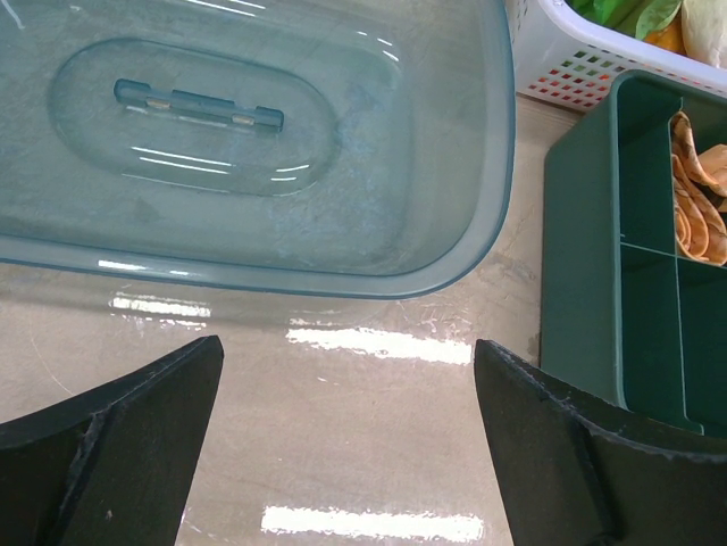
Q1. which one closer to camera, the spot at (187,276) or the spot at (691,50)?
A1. The spot at (187,276).

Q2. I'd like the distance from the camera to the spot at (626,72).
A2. About 11.2 in.

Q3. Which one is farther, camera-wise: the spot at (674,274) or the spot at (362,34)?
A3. The spot at (362,34).

